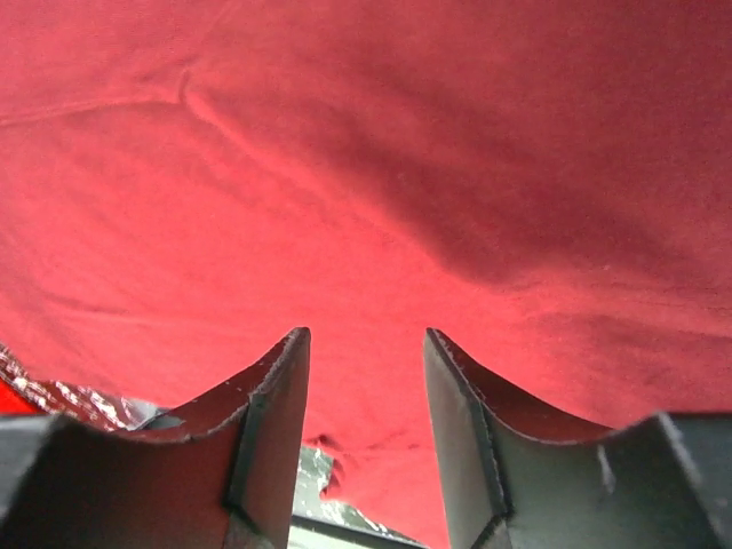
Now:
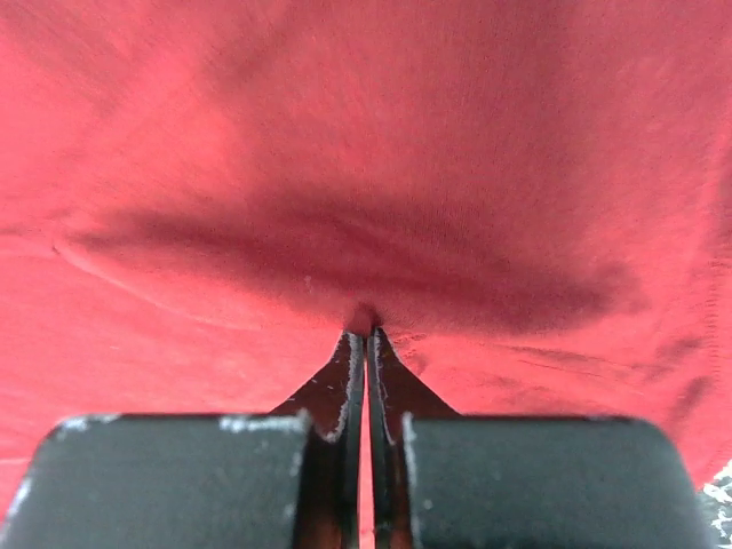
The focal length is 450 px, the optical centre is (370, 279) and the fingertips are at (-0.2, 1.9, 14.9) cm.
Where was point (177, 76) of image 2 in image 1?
out of view
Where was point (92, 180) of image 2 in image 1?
[213, 27]
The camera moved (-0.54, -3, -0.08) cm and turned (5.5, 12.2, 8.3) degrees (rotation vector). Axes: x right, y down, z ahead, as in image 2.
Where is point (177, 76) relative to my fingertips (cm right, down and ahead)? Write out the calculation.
Same point in image 1: out of view, so can't triangulate
Estimated depth ≈ 13.0 cm
Right of the camera = (x − centre x) × depth ÷ focal length = (177 − 370) × 13.0 ÷ 450 = -5.6 cm
Down from the camera = (y − centre y) × depth ÷ focal length = (76 − 279) × 13.0 ÷ 450 = -5.9 cm
Offset = (right, down, depth) − fingertips = (-5.6, -5.9, 13.0) − (-0.2, 1.9, 14.9) = (-5.4, -7.8, -1.9) cm
Between the fingers? no
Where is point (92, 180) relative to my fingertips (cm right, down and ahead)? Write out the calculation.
Same point in image 1: (213, 27)
Lens distortion: small
With the camera's turn undone = (213, 27) rotated by (-5.5, -12.2, -8.3) degrees = (71, 90)
Disparity in y = 90 − 180 = -90 px
Pixels from centre = 90 − 279 = -189 px
Depth = (focal length × move down − pixels from centre × move ahead) ÷ disparity = (450 × (-3) − (-189) × (-0.08)) ÷ (-90) = (-1350 − 15.12) ÷ (-90) = -1365.12 ÷ (-90) = 15.2 cm
Right of the camera = (x − centre x) × depth ÷ focal length = (92 − 370) × 15.2 ÷ 450 = -9.4 cm
Down from the camera = (y − centre y) × depth ÷ focal length = (180 − 279) × 15.2 ÷ 450 = -3.3 cm
Offset = (right, down, depth) − fingertips = (-9.4, -3.3, 15.2) − (-0.2, 1.9, 14.9) = (-9.2, -5.2, 0.3) cm
Between the fingers? no
